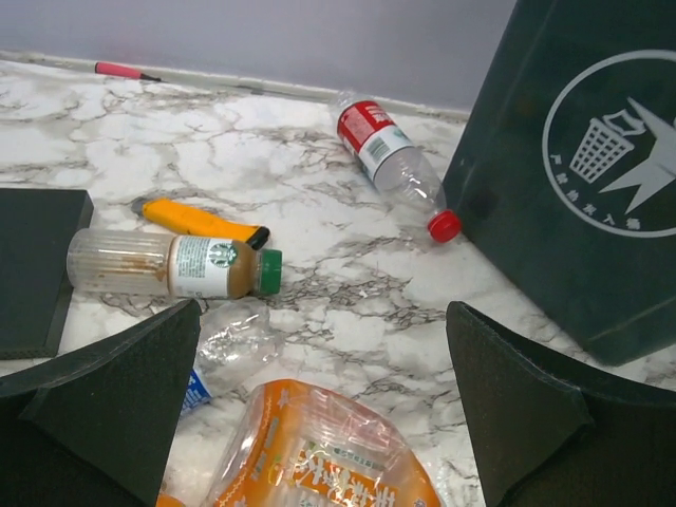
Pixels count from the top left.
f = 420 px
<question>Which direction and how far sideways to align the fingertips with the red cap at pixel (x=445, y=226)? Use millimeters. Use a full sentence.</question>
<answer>Compared with the fingertips, the red cap at pixel (x=445, y=226) sits off to the side by 114 mm right.</answer>
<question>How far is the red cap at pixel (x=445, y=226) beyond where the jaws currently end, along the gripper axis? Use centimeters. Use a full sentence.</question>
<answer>The remaining forward travel before the fingers are even with the red cap at pixel (x=445, y=226) is 21.8 cm.</answer>
